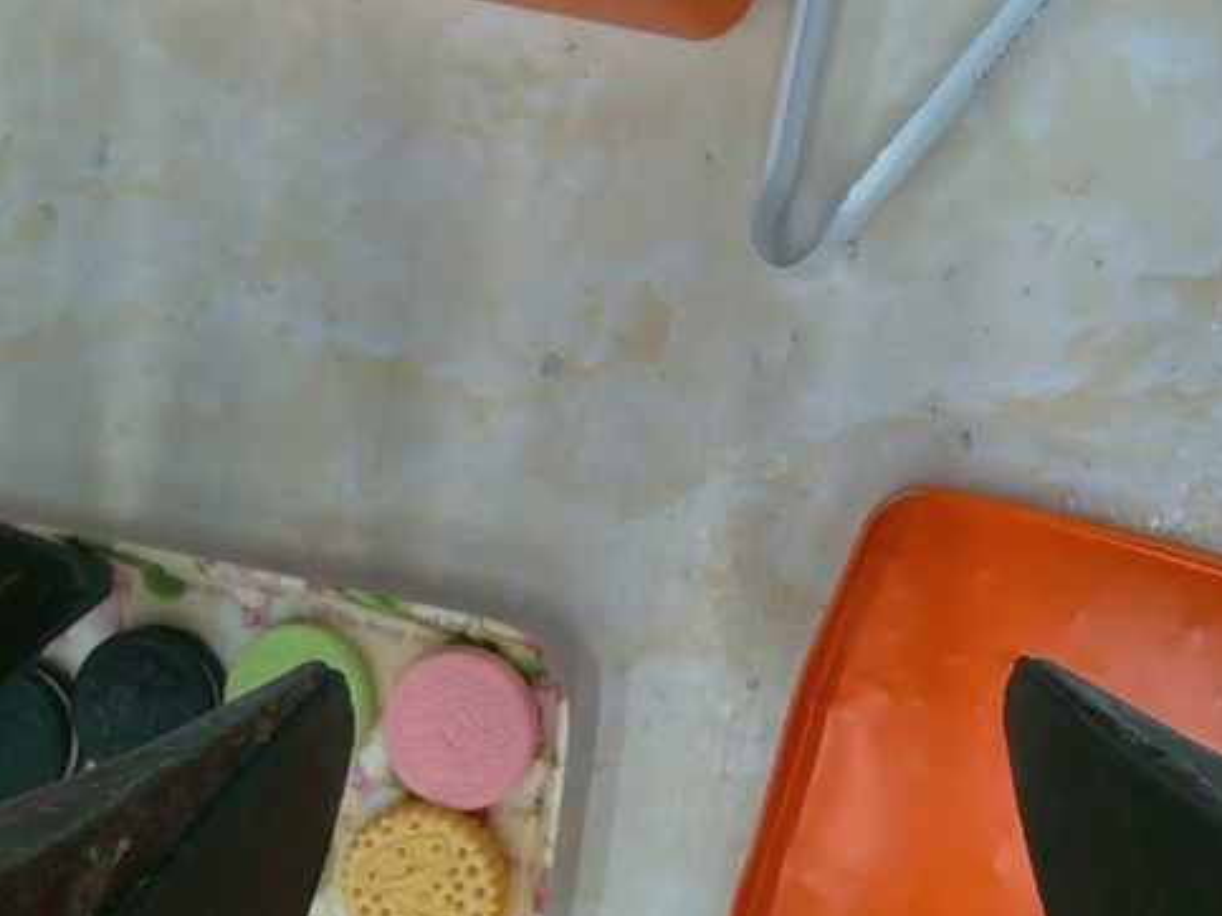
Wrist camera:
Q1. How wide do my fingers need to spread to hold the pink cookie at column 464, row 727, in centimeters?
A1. 4.3

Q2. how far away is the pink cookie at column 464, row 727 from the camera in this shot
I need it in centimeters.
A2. 29.9

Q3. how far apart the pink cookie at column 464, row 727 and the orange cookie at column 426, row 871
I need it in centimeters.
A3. 4.2

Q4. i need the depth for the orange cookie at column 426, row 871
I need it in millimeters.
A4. 302

